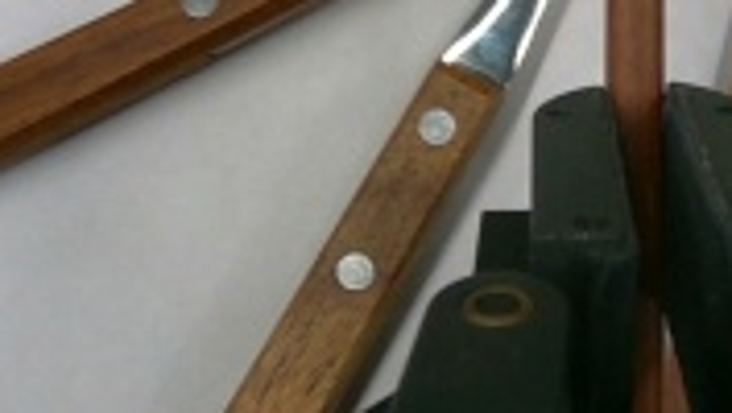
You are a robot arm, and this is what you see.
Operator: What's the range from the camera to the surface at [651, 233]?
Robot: 9.0 centimetres
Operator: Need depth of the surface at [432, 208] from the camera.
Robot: 15.0 centimetres
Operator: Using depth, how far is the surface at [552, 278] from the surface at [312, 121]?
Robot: 9.9 centimetres
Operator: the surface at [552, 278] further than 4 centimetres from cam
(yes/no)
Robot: yes
